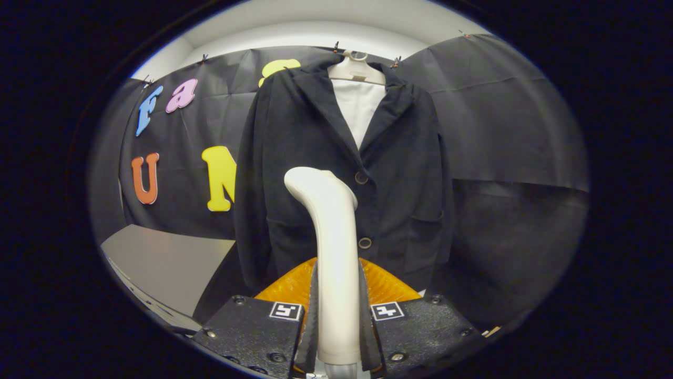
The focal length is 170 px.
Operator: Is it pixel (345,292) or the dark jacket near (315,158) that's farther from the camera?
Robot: dark jacket near (315,158)
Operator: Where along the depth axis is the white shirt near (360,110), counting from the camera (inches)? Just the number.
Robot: 11
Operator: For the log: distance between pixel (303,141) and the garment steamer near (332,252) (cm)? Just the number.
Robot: 22
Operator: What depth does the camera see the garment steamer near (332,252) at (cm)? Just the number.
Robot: 11
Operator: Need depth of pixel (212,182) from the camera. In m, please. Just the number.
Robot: 0.57
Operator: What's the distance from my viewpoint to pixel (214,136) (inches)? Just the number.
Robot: 21
